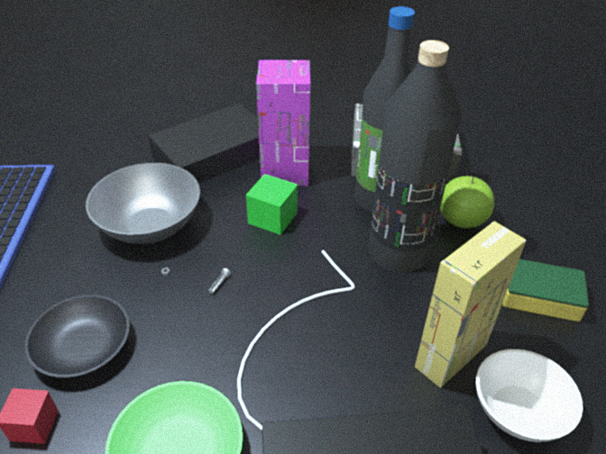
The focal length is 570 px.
Q1. How far away does the spot at pixel (158, 207) sit from the point where this was shot, in m?
A1. In camera coordinates, the spot at pixel (158, 207) has a depth of 0.893m.

Q2. Need depth of the bowl @ (528, 395) from the camera. (Unit: m)
A2. From where the picture was taken, the bowl @ (528, 395) is about 0.660m away.

Q3. Distance of the box @ (284, 119) from camera < 2m?
A3. Yes.

Q4. Relative to the camera, is the spot at pixel (122, 172) farther off than the spot at pixel (179, 370)?
A4. Yes.

Q5. Distance between the bowl @ (528, 395) and the spot at pixel (179, 370) please
(Unit: m)
A5. As the crow flies, the bowl @ (528, 395) to the spot at pixel (179, 370) is 0.406m.

